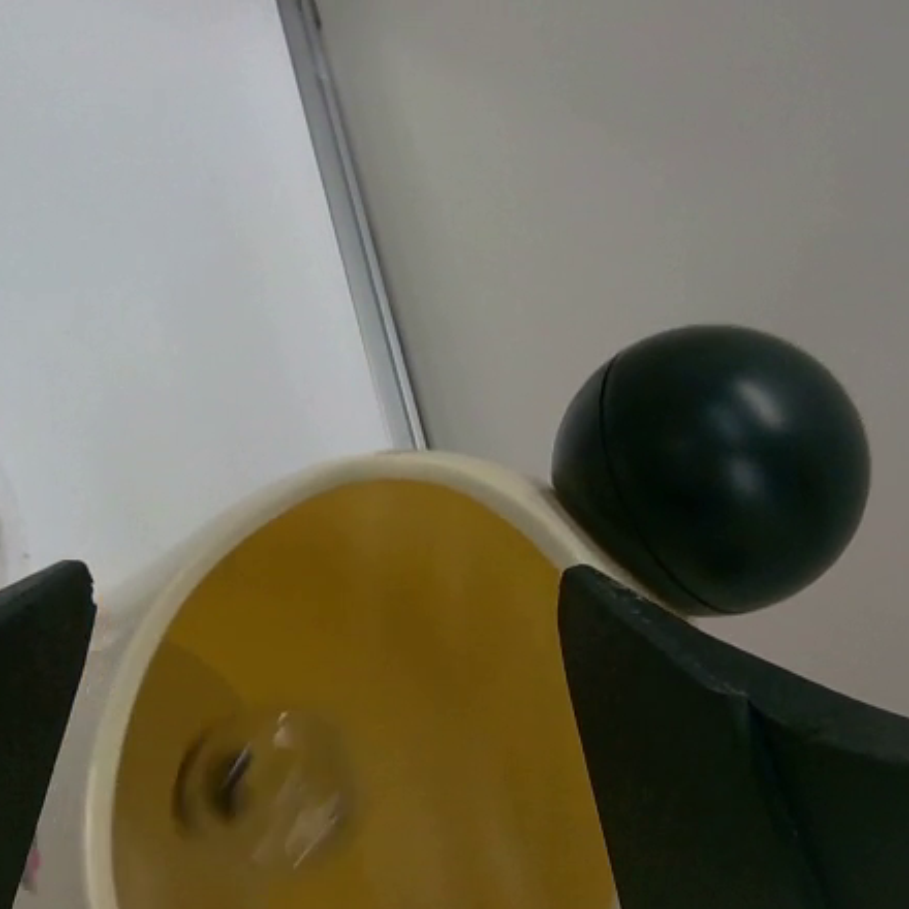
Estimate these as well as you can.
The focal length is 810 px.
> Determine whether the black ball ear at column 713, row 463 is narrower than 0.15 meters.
Yep.
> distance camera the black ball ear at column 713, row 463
About 179 millimeters.
